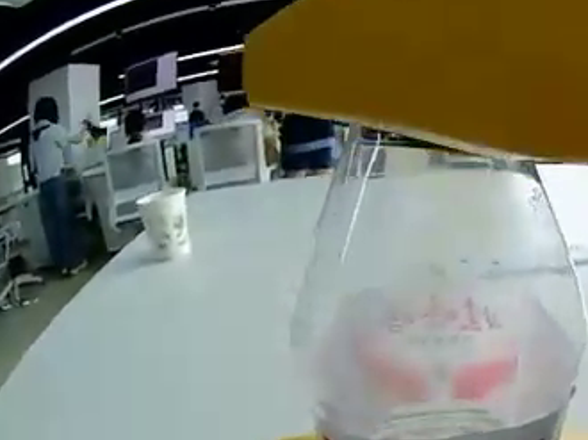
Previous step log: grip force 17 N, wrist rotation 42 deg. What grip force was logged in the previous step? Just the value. 17 N
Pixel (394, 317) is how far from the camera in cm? 5.6 centimeters
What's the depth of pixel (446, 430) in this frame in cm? 5.2 centimeters
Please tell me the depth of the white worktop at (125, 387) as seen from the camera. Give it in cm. 24.5 centimeters
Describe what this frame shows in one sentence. A clear container with red markings fills the near right under an orange-yellow shape, with a paper cup further back on a white table and people in an office-like room behind.
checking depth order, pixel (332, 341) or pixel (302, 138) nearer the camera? Pixel (332, 341)
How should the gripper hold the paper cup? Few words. Gently, upright, without crushing it.
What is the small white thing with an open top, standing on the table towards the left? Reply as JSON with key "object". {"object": "paper cup"}
